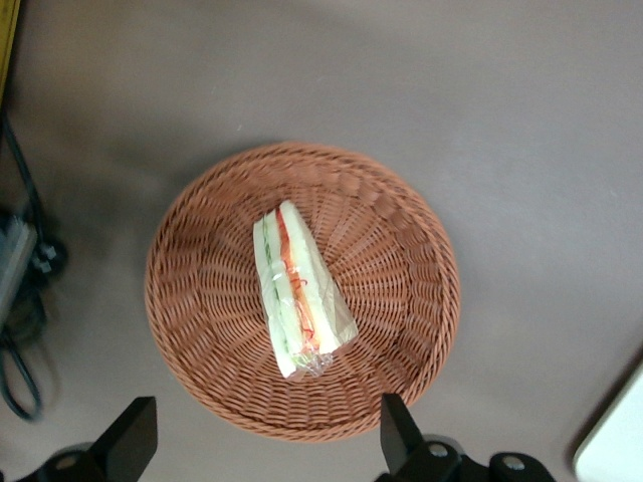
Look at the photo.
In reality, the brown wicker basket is twenty-nine centimetres wide.
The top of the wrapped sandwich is thirteen centimetres above the table.
